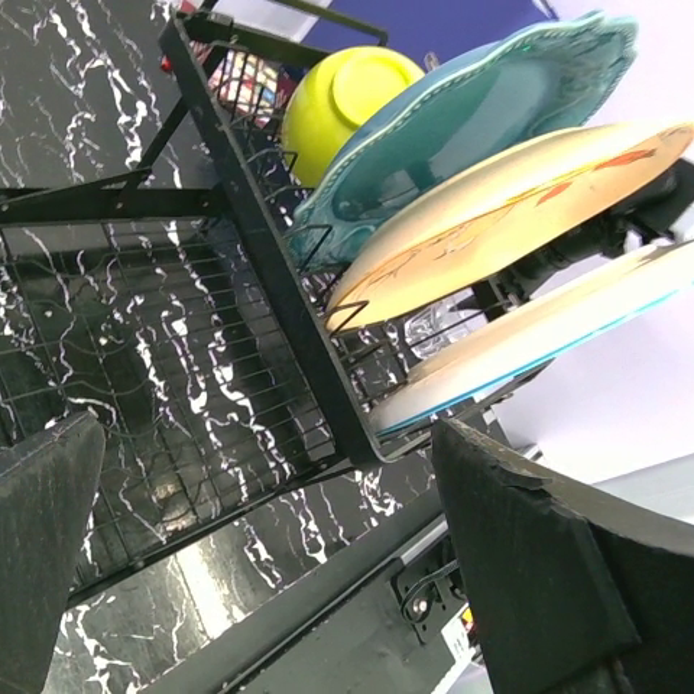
1. To keep the part of the teal plate @ 464,116 in the shot while discarding one half, right or left, which half goes? Answer in JSON.
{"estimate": "left"}
2. Which side should I shove the teal plate @ 464,116 from, right or left, so it slides out of the frame across the closer side edge? Answer in JSON.
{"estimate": "left"}
